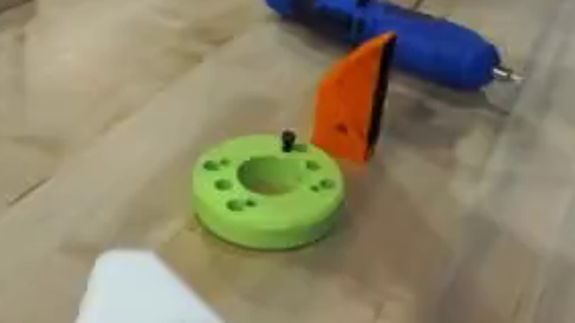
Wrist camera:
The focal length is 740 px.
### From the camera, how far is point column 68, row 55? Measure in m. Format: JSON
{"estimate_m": 0.563}

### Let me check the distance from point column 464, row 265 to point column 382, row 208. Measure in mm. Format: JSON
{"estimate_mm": 61}

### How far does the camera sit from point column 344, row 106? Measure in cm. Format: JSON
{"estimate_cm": 46.7}

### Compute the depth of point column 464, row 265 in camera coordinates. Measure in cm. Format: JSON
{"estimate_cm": 41.3}

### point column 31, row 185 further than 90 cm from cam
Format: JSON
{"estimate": false}

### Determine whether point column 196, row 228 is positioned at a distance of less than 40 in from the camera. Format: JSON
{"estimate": true}

